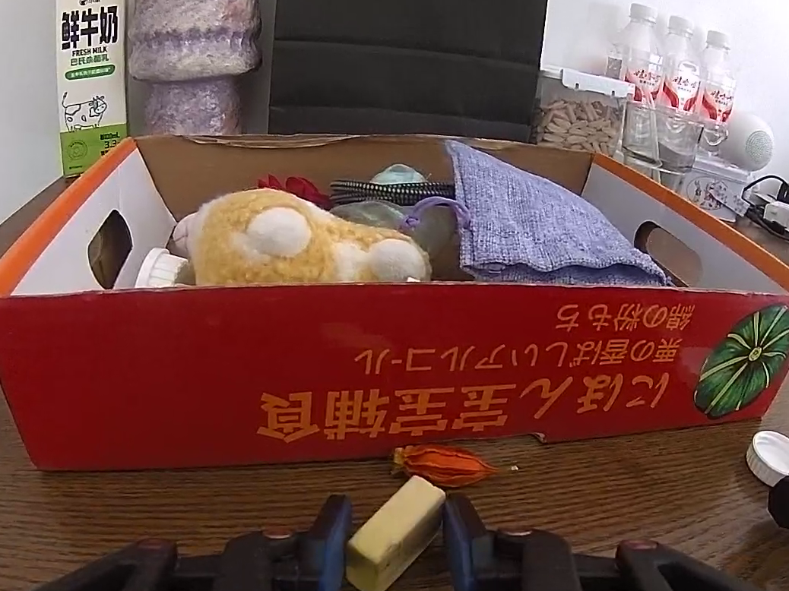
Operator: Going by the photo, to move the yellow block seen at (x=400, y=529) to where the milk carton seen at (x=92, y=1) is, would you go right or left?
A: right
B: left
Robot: B
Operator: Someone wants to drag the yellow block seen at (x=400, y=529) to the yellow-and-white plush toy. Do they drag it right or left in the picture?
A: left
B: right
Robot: A
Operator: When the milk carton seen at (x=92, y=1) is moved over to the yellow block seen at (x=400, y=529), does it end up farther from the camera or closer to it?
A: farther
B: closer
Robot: B
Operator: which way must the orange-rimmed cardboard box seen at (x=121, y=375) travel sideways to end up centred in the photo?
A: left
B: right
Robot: B
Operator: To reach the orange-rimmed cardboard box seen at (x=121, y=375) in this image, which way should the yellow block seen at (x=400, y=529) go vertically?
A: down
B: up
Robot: B
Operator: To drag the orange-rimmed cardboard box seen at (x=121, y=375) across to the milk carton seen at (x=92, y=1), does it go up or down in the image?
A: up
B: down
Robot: A
